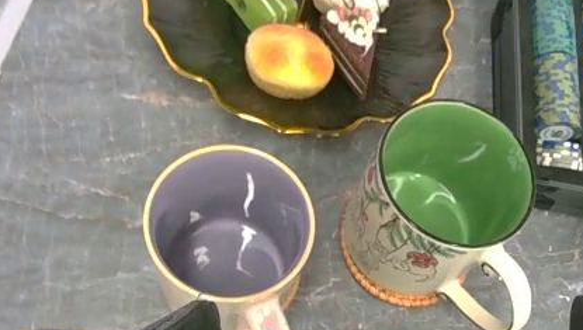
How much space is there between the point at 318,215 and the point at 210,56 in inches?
5.71

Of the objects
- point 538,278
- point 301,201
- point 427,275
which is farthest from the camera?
point 538,278

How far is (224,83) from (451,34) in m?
0.221

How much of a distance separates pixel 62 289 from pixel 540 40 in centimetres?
40.7

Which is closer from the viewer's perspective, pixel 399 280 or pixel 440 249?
pixel 440 249

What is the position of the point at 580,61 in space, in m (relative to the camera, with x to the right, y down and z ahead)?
(0.247, -0.090, 0.496)

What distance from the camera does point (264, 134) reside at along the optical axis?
19.18 inches

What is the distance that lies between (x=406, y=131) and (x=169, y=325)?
29.1 centimetres

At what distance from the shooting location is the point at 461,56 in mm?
549

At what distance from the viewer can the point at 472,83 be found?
21.15 inches

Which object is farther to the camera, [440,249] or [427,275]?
[427,275]

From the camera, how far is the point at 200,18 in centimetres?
50.6

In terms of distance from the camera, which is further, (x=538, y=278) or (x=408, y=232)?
(x=538, y=278)

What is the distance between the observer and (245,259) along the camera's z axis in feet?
1.403

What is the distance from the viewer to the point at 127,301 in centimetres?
41.9

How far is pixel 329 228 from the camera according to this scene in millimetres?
459

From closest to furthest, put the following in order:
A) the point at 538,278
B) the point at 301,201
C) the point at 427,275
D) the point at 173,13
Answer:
1. the point at 301,201
2. the point at 427,275
3. the point at 538,278
4. the point at 173,13

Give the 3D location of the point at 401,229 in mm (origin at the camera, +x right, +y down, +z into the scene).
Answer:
(65, 38, 352)

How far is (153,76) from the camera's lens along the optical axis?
498 mm

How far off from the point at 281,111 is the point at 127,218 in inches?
5.28

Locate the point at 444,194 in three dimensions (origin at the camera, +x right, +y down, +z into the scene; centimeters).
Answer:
(11.8, 2.2, 45.8)

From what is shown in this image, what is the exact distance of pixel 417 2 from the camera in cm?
53.5

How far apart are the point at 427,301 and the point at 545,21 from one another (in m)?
0.257
